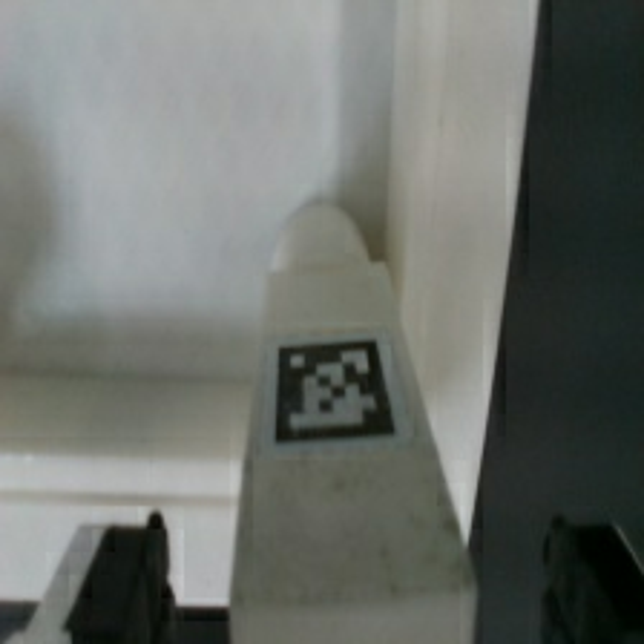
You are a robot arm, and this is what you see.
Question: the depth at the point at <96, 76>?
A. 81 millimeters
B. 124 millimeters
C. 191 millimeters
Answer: B. 124 millimeters

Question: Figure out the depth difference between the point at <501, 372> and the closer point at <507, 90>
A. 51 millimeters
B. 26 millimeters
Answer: A. 51 millimeters

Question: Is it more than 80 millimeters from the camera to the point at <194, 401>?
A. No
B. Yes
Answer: B. Yes

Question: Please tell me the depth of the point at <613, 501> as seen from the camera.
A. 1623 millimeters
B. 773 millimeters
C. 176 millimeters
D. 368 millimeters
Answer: C. 176 millimeters

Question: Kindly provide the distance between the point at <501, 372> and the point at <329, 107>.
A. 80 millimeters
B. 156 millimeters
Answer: A. 80 millimeters

